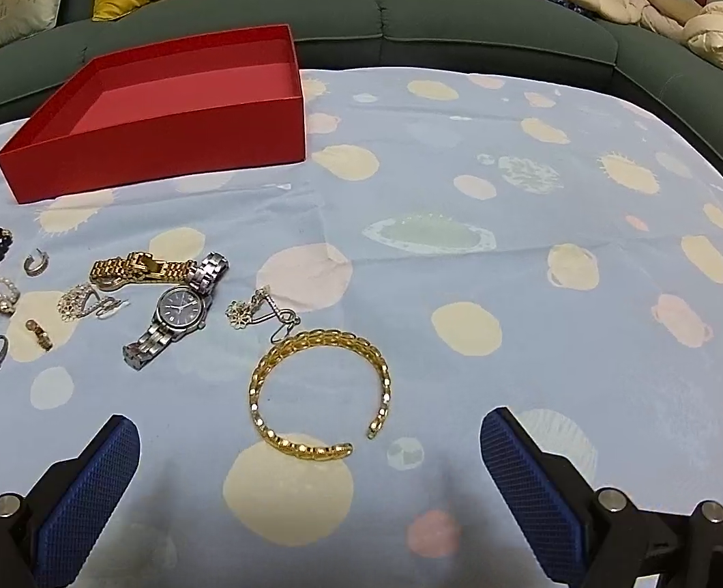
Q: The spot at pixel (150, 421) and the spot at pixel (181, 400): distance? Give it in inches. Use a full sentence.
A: Measured in 3D, the distance from the spot at pixel (150, 421) to the spot at pixel (181, 400) is 0.7 inches.
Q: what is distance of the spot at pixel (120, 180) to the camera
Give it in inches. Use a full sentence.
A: Seen from the camera, the spot at pixel (120, 180) lies at a depth of 10.2 inches.
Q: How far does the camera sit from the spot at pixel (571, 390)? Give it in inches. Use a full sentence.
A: From the look of it, the spot at pixel (571, 390) is 6.8 inches from the camera.
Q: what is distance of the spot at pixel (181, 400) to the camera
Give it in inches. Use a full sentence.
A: From where the picture was taken, the spot at pixel (181, 400) is about 6.3 inches away.
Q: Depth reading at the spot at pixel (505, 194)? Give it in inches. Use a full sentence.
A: Looking through the camera, the spot at pixel (505, 194) is about 10.5 inches away.
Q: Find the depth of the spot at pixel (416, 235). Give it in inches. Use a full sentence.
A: The distance from the camera to the spot at pixel (416, 235) is 9.2 inches.
